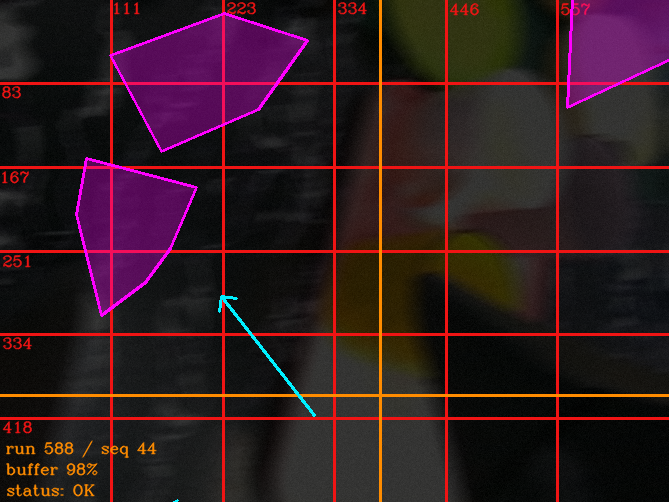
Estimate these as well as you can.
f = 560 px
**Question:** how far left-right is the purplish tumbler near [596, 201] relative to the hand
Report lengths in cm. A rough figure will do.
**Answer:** right by 24 centimetres

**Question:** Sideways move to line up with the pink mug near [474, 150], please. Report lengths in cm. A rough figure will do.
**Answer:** right by 13 centimetres

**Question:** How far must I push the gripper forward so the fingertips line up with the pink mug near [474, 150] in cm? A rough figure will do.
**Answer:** 16 centimetres

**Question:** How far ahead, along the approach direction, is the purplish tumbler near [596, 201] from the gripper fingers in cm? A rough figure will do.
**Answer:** 18 centimetres

